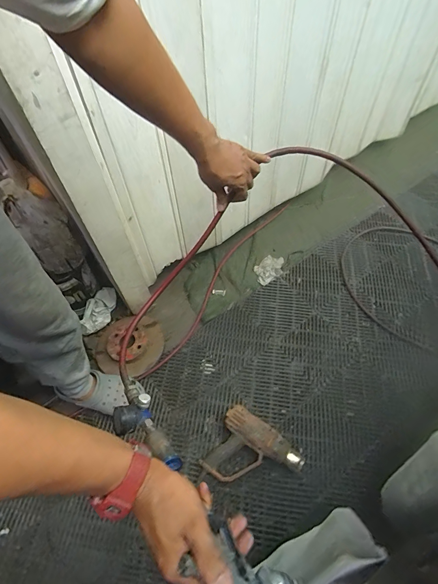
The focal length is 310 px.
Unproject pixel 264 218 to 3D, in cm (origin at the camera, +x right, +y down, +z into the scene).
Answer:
(19.6, -31.9, 135.6)

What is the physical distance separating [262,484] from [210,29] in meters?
1.086

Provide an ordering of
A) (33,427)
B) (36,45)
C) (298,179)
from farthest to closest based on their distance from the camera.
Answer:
(298,179) → (36,45) → (33,427)

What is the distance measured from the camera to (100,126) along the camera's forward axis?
2.176ft

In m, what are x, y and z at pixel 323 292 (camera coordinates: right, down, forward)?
(0.384, 0.002, 1.158)

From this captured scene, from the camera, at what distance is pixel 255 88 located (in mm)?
851

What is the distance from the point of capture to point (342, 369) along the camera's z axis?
1.011 metres

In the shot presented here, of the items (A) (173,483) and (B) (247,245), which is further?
(B) (247,245)

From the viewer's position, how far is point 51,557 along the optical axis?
773 millimetres

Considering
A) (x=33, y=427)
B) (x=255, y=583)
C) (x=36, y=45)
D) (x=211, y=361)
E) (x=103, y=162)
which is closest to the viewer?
(x=33, y=427)

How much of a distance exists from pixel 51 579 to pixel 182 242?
0.972 metres

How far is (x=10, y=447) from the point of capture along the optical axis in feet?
0.860

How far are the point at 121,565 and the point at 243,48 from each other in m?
1.287

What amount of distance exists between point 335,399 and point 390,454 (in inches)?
7.44

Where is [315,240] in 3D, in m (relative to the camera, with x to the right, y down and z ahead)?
(0.393, -0.209, 1.288)

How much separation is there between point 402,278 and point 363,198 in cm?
38.1

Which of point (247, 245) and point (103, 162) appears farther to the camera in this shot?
point (247, 245)

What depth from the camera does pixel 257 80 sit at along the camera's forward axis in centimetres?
84.1

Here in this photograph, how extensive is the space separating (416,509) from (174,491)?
1.744 feet

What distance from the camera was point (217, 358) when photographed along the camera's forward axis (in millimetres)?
1041

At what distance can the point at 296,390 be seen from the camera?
3.200 ft

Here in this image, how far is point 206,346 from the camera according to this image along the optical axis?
1066 mm
